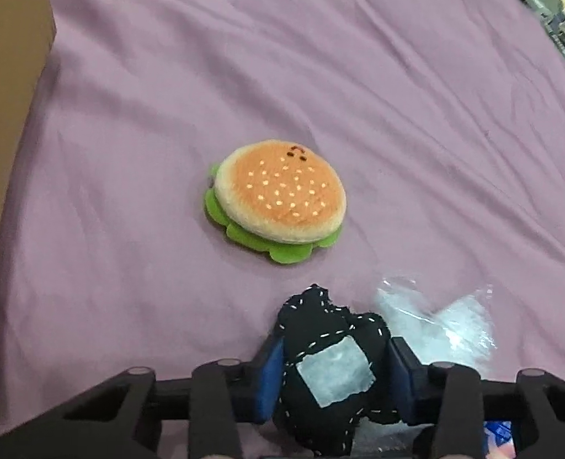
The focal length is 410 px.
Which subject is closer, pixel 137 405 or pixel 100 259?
pixel 137 405

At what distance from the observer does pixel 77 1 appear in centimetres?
20.7

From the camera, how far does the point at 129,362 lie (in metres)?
0.148

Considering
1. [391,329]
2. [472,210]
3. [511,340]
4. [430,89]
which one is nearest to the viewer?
[391,329]

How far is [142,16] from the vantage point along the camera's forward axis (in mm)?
214

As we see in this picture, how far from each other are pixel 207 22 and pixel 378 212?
0.152 m

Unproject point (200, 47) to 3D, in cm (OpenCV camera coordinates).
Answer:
(-5.0, -10.4, 21.8)

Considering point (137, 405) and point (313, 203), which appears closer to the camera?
point (137, 405)

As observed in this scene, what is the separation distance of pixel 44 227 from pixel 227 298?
3.51 inches

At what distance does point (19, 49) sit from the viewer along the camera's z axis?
0.455ft

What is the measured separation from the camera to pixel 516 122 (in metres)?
0.291

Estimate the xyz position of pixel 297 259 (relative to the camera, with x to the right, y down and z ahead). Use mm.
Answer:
(7, 13, 179)

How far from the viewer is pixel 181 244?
176mm

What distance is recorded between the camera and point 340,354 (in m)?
0.139

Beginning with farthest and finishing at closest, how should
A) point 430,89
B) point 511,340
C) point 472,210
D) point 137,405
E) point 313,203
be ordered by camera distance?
point 430,89
point 472,210
point 511,340
point 313,203
point 137,405

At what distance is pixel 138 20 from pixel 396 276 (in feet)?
0.680

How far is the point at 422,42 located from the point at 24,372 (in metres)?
0.331

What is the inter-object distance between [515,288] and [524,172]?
10.2 cm

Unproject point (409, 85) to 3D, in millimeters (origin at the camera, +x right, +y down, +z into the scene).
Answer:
(84, -99, 259)

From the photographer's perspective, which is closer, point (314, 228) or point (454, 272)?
point (314, 228)

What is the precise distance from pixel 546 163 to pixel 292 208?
0.800ft

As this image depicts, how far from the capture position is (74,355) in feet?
0.469

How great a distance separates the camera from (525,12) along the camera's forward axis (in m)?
0.383
